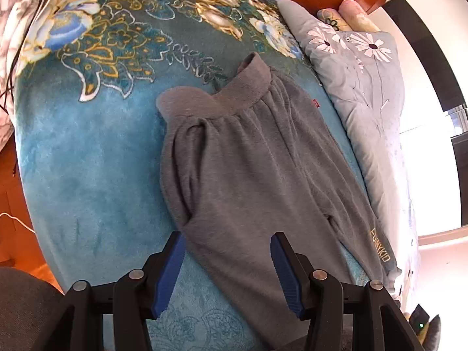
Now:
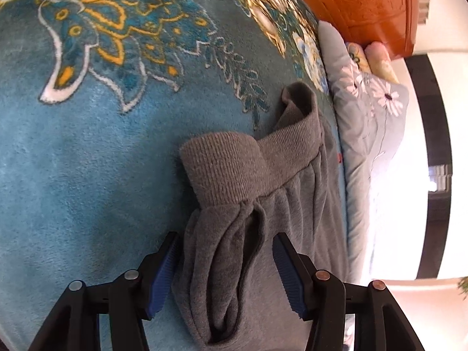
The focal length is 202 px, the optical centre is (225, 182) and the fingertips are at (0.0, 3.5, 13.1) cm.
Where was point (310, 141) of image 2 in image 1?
[254, 84]
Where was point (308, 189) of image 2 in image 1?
[269, 120]
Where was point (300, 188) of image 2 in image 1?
[255, 117]
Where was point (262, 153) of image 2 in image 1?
[214, 99]
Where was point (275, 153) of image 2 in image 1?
[227, 98]
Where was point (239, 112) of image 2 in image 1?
[200, 84]
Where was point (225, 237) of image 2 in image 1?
[178, 133]
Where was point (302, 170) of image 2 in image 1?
[254, 105]
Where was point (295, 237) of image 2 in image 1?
[260, 152]
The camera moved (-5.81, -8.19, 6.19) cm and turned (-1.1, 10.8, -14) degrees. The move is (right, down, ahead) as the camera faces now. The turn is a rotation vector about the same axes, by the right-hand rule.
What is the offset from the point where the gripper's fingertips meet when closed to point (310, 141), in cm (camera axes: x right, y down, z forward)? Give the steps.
Match in image 1: (254, 84)
Lens distortion: significant, but it mostly cancels in the depth
With the camera's turn undone = (254, 84) rotated by (1.1, -10.8, 14) degrees = (239, 86)
Parallax in x = 239 - 310 = -71 px
Pixels from centre = 239 - 225 = 14 px
Depth = (focal length * move right - pixels from centre * move ahead) / parallax = (202 * (-5.81) - 14 * 6.19) / (-71) = (-1173.62 - 86.66) / (-71) = -1260.28 / (-71) = 17.8 cm
Right of the camera ~ 8.0 cm
Down from the camera ~ -3.9 cm
From the fingertips = (right, down, depth) - fingertips = (8.0, -3.9, 17.8) - (0.0, 3.5, 13.1) = (8.0, -7.4, 4.7) cm
Between the fingers? no
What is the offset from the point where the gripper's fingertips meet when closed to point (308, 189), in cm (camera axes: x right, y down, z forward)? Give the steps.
Match in image 1: (269, 120)
Lens distortion: small
With the camera's turn undone = (269, 120) rotated by (1.1, -10.8, 14) degrees = (244, 125)
Parallax in x = 244 - 308 = -64 px
Pixels from centre = 244 - 225 = 19 px
Depth = (focal length * move right - pixels from centre * move ahead) / parallax = (202 * (-5.81) - 19 * 6.19) / (-64) = (-1173.62 - 117.61) / (-64) = -1291.23 / (-64) = 20.2 cm
Right of the camera ~ 8.8 cm
Down from the camera ~ 0.8 cm
From the fingertips = (right, down, depth) - fingertips = (8.8, 0.8, 20.2) - (0.0, 3.5, 13.1) = (8.8, -2.7, 7.1) cm
Between the fingers? no
